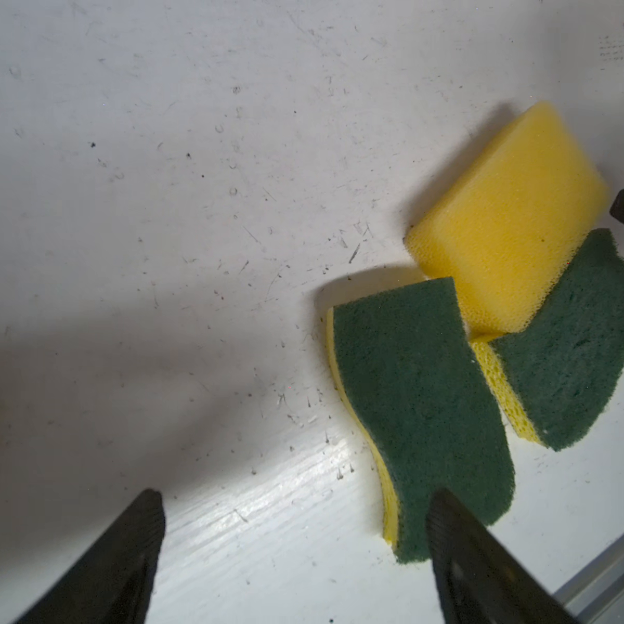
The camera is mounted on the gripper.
Distance (the green-topped sponge @ column 407, row 373, the yellow sponge @ column 501, row 235) = 8.4 cm
the yellow sponge @ column 501, row 235 width (real) = 7.4 cm
